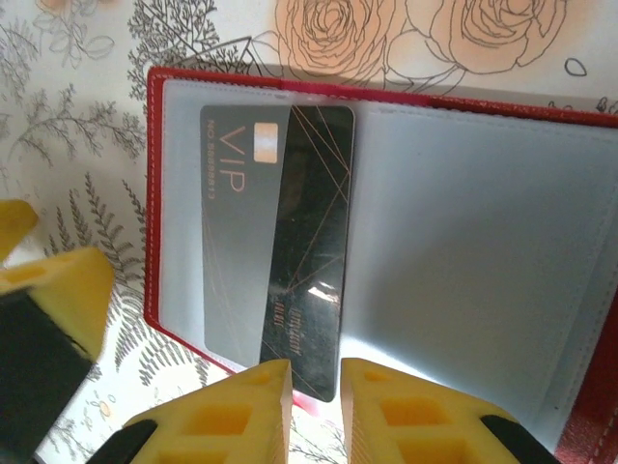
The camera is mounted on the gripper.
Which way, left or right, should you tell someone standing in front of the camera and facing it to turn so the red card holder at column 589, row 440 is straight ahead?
left
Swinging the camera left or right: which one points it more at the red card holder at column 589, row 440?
right
